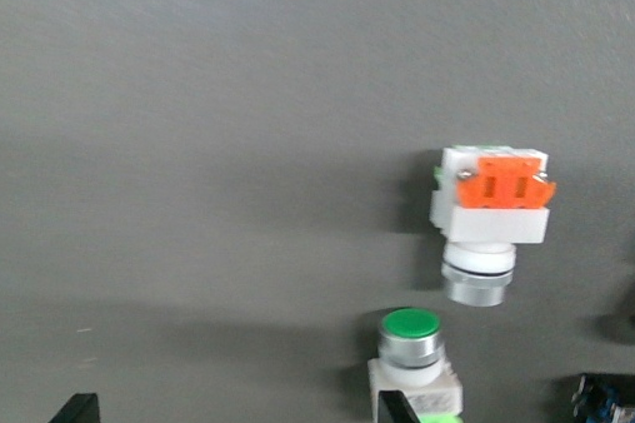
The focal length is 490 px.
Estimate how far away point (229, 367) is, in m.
0.25
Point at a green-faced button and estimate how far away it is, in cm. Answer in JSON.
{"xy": [410, 323], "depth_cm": 22.0}
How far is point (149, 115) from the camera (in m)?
0.21
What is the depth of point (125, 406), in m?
0.26
